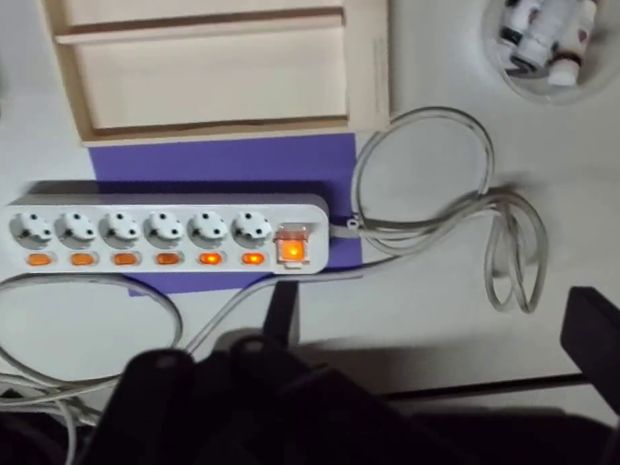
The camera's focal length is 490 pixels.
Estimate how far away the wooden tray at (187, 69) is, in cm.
43.0
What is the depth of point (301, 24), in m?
0.427
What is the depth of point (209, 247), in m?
0.489
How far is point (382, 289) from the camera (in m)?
0.552
